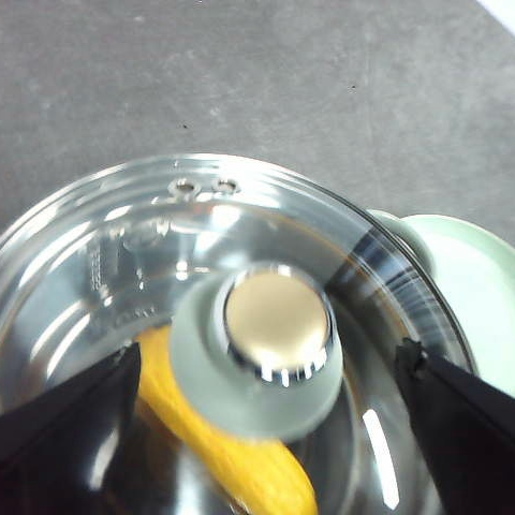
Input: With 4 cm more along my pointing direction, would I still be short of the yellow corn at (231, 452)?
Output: Yes
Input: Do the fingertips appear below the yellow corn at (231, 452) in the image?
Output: No
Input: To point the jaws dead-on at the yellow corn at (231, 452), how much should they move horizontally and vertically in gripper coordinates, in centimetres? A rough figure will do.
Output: Left: 2 cm; down: 11 cm
